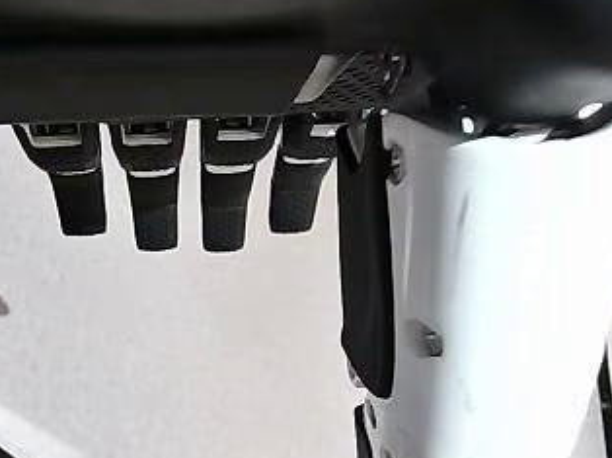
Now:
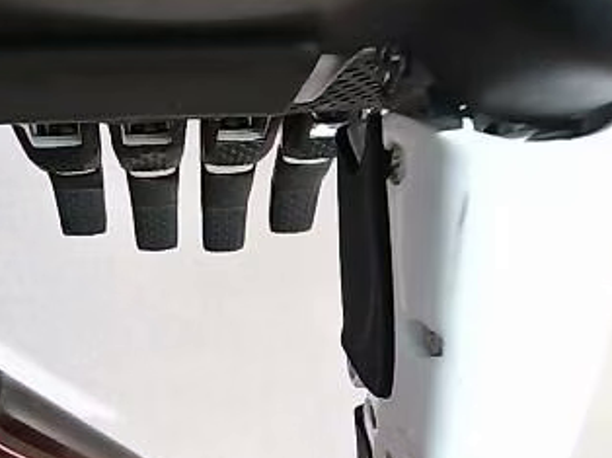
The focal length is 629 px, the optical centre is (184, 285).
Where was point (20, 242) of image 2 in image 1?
[74, 325]
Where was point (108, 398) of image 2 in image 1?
out of view
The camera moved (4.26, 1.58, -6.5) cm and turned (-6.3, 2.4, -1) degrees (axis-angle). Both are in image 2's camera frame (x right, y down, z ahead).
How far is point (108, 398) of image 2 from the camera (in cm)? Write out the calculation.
Match in image 1: out of view, so can't triangulate
Depth ≈ 73.5 cm
